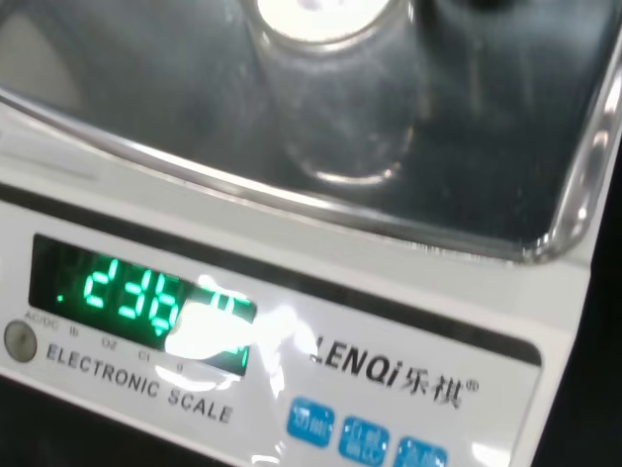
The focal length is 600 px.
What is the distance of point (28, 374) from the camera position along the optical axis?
20.3cm

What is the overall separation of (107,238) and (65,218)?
0.01 meters

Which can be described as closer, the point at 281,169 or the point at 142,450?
the point at 281,169

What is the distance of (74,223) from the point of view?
7.34 inches

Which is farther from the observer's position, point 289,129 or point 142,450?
point 142,450

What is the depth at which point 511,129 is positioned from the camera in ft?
0.51

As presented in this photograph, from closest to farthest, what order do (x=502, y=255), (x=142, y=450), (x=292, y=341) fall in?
(x=502, y=255) < (x=292, y=341) < (x=142, y=450)

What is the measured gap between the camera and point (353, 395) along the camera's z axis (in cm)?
16.8

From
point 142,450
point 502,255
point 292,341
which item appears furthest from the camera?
point 142,450

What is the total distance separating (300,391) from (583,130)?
10.3cm

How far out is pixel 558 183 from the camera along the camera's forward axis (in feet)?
0.49

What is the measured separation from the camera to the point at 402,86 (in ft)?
0.54

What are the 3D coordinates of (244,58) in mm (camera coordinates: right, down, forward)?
(-19, -50, 172)

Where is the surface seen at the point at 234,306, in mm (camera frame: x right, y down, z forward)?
(-22, 21, 175)

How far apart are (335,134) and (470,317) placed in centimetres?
6.0

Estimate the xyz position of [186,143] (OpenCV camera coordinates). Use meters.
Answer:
(-0.033, -0.024, 0.163)

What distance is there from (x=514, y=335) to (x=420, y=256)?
30 mm

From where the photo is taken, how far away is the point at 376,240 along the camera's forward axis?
0.528 ft

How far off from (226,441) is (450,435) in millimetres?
67

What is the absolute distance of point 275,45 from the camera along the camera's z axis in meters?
0.17

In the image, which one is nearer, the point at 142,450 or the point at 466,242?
the point at 466,242

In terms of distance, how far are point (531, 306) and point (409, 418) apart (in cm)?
4.4

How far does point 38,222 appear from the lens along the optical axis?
190 mm
